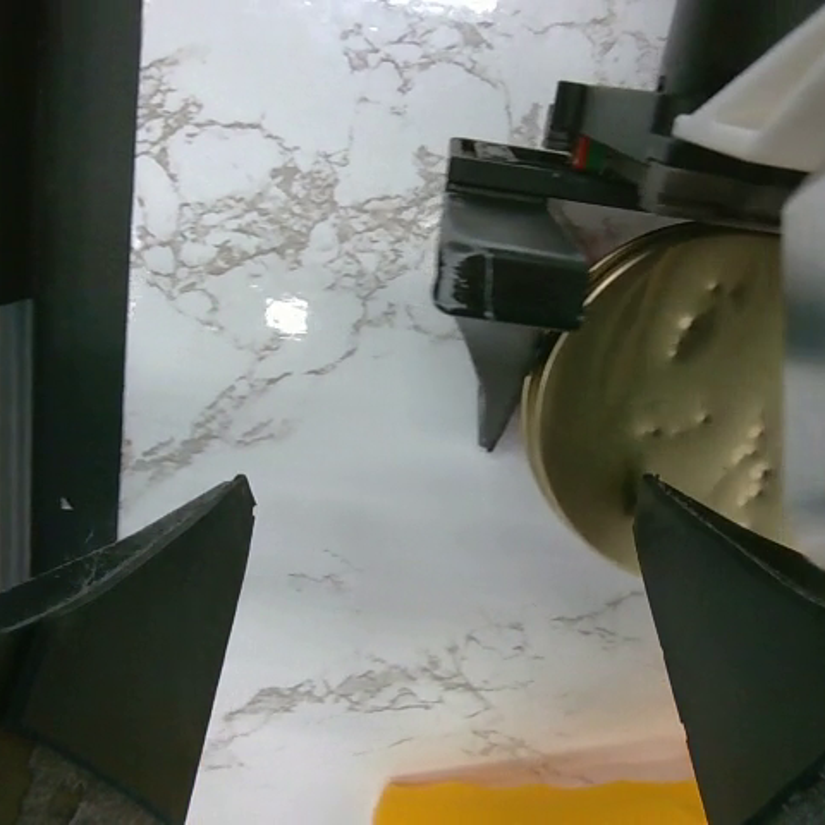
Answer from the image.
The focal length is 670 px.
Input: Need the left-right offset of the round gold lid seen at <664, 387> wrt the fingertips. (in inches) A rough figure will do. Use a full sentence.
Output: Compared with the fingertips, the round gold lid seen at <664, 387> sits off to the side by 2 in to the right.
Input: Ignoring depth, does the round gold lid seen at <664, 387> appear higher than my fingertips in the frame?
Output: Yes.
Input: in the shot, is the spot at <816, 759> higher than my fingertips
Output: No.
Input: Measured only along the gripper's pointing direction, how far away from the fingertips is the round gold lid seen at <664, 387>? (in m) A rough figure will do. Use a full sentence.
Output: Only counting the approach direction, the round gold lid seen at <664, 387> is forward of the fingertip plane by 0.02 m.
